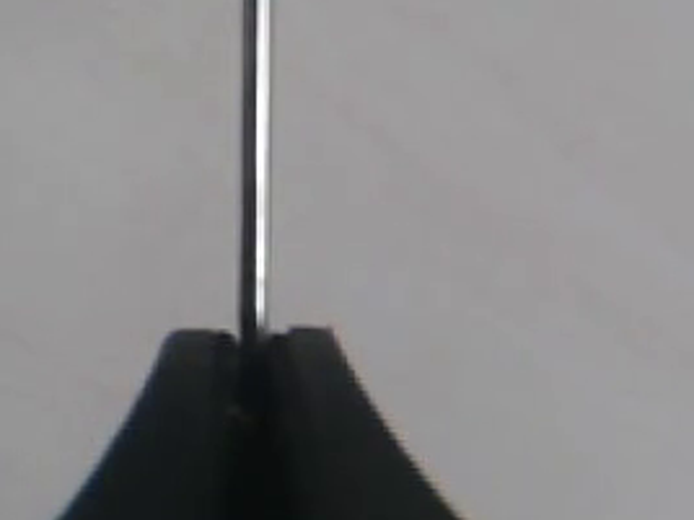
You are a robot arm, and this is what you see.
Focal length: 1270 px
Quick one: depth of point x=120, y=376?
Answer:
From the viewpoint of this photo, point x=120, y=376 is 346 mm away.
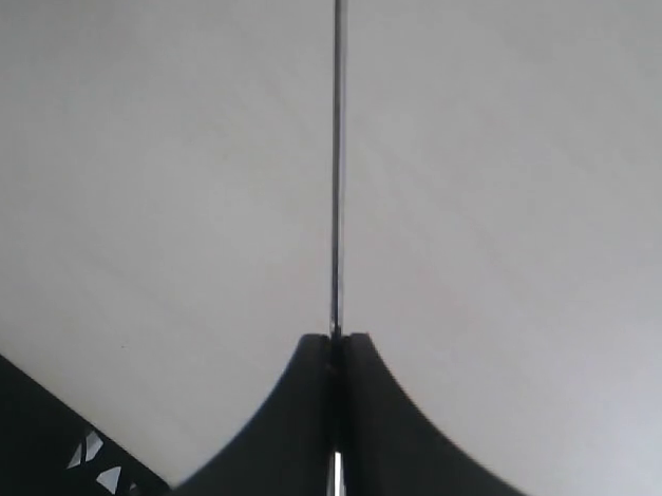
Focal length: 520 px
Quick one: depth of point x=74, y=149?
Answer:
From the viewpoint of this photo, point x=74, y=149 is 243 mm away.
